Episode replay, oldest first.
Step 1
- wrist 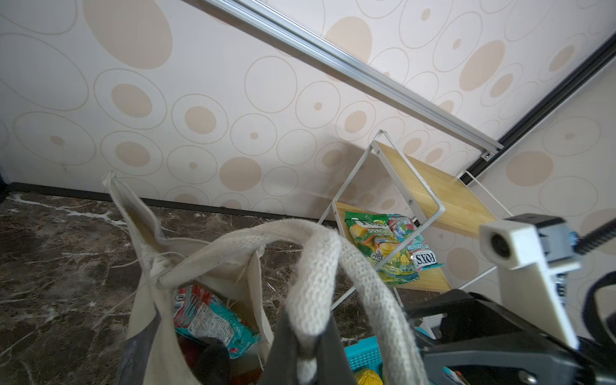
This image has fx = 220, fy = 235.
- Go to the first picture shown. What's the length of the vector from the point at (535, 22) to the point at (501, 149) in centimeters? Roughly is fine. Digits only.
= 34
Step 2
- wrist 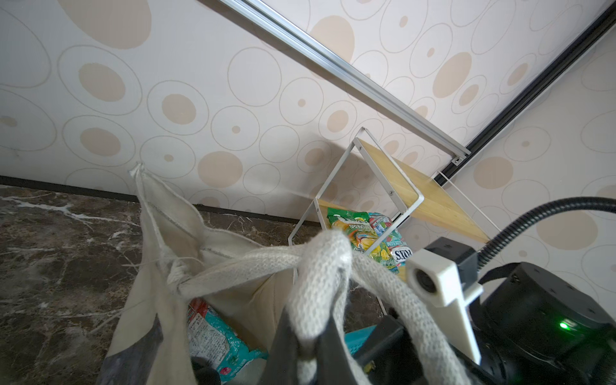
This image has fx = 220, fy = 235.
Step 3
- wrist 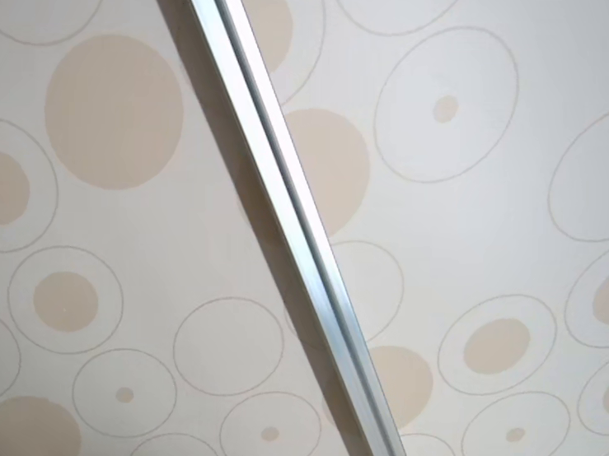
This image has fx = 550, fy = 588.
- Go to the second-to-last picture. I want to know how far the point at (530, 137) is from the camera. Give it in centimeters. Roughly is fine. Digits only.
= 67
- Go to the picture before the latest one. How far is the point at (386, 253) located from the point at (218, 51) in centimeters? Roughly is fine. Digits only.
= 50
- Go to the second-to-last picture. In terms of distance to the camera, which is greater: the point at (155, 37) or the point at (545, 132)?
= point at (545, 132)
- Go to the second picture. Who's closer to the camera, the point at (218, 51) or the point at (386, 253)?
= point at (218, 51)
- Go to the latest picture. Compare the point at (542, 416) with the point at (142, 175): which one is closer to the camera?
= point at (142, 175)
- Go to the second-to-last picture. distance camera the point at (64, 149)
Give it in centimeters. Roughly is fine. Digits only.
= 40
